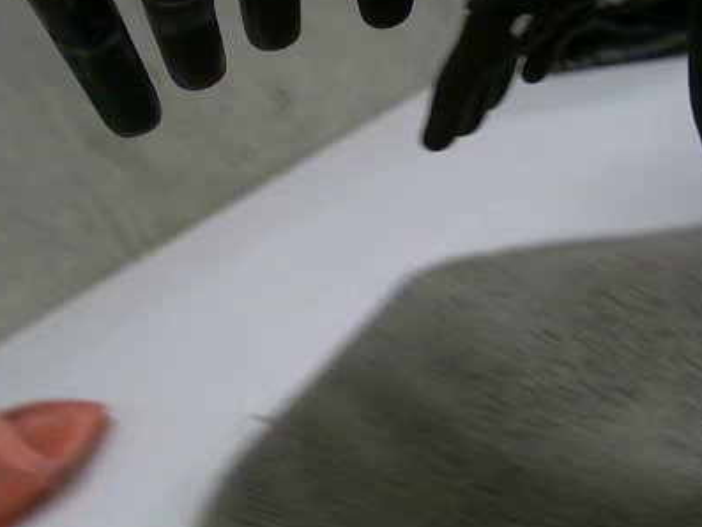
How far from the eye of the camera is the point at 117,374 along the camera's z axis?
0.449 m

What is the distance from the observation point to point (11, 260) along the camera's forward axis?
650mm

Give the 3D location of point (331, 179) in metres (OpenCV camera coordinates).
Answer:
(-0.017, -0.078, 0.655)

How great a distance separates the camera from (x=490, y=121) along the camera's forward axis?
1.983 feet

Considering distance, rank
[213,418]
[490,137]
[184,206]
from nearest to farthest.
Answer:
1. [213,418]
2. [490,137]
3. [184,206]

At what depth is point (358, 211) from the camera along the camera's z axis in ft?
1.747

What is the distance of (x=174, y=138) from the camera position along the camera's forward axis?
28.03 inches

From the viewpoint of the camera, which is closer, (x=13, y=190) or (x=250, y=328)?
(x=250, y=328)

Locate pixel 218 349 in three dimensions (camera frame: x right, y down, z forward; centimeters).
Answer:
(-7.8, 5.1, 41.6)

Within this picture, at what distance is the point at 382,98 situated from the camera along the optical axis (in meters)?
0.834

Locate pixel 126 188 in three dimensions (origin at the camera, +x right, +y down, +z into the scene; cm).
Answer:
(-21.6, -7.2, 69.4)

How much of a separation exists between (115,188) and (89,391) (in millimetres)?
296

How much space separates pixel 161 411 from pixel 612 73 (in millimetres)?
448

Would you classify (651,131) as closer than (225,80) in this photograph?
Yes

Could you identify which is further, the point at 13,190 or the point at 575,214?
the point at 13,190

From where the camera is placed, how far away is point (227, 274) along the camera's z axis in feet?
1.741

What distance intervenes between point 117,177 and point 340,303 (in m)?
0.376

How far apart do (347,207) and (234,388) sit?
22.7 centimetres

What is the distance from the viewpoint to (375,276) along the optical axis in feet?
1.354

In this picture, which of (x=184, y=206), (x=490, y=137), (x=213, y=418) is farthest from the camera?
(x=184, y=206)

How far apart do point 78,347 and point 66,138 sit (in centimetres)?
22.6

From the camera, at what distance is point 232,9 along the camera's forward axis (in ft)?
2.369

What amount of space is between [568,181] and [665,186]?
2.63 inches
